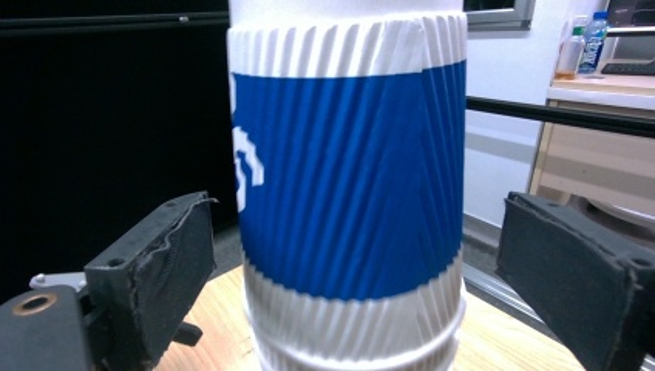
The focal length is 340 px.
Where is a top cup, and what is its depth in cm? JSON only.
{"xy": [348, 186], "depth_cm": 7.4}
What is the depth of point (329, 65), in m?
0.067
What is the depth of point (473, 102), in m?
1.127
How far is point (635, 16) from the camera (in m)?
1.321
